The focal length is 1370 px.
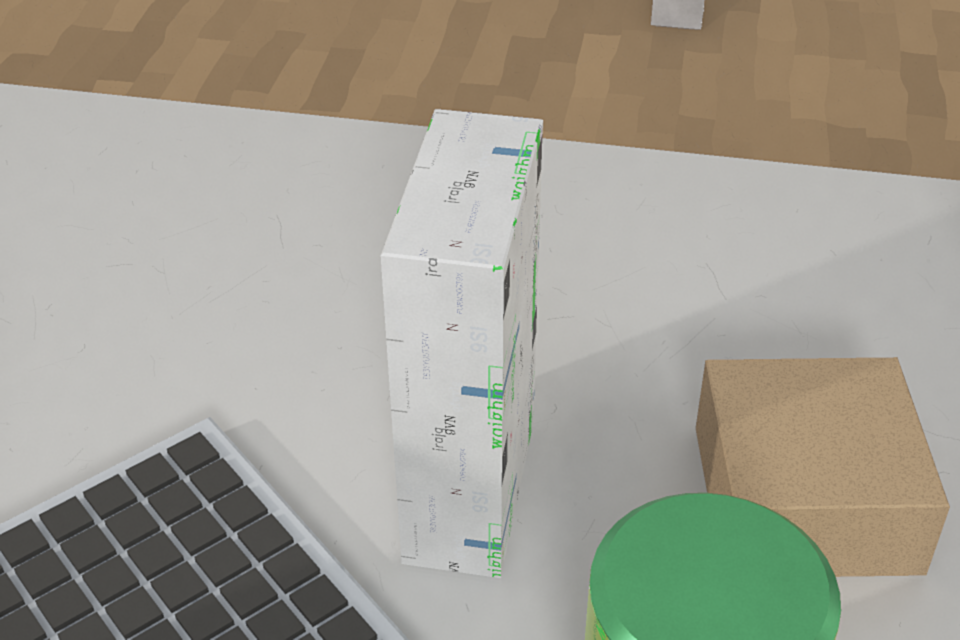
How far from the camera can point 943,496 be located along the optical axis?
51.5 cm

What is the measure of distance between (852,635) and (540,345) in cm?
19.7

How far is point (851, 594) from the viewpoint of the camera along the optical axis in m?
0.535

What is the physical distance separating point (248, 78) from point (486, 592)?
1.665 m

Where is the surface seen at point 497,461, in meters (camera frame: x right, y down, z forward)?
(0.006, 0.051, 0.495)

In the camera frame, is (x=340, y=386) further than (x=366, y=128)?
No

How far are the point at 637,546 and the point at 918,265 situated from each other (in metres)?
0.333

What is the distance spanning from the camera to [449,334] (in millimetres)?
457

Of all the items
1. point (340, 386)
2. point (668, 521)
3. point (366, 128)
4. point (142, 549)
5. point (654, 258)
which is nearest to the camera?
point (668, 521)

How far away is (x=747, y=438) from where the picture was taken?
538 millimetres

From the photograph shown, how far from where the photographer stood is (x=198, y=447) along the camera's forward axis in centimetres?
57.1

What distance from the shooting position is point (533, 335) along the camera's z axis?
556 millimetres

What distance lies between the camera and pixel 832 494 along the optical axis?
516 millimetres

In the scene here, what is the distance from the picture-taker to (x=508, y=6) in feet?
7.388

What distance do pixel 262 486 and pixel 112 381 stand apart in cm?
11.0

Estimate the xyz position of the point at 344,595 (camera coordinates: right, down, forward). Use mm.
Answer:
(-51, 104, 518)

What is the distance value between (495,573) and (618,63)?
1669mm

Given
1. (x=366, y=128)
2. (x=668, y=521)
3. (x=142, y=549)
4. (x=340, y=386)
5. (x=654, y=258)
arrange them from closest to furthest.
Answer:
(x=668, y=521), (x=142, y=549), (x=340, y=386), (x=654, y=258), (x=366, y=128)

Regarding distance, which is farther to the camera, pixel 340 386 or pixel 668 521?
pixel 340 386

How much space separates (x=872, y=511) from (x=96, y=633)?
0.955ft

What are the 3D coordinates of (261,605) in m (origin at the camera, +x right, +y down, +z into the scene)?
(-0.082, 0.107, 0.513)

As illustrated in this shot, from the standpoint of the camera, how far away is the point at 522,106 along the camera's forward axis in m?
2.031
